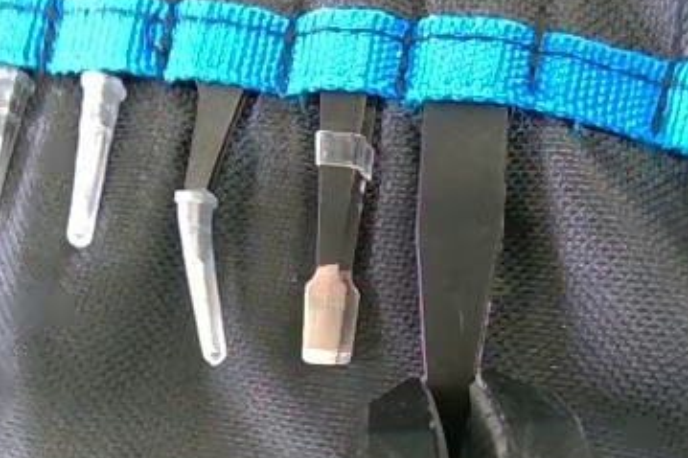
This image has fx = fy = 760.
<question>I need the length of the tweezer. [centimetres]</question>
<answer>4.5</answer>
<question>How wide does the hand have to open to take the tweezer? [centimetres]</question>
<answer>1.0</answer>
